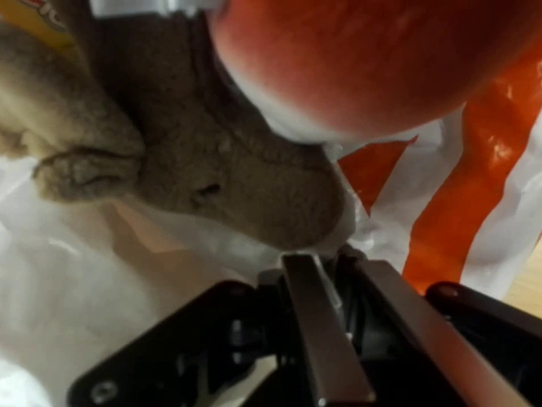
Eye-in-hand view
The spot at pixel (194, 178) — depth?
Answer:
Approximately 0.121m.
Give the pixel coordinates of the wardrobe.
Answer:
I can't find the wardrobe in this picture.
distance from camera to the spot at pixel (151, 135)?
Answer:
That's 0.117m.
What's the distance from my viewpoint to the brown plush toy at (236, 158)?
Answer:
0.120m from the camera.
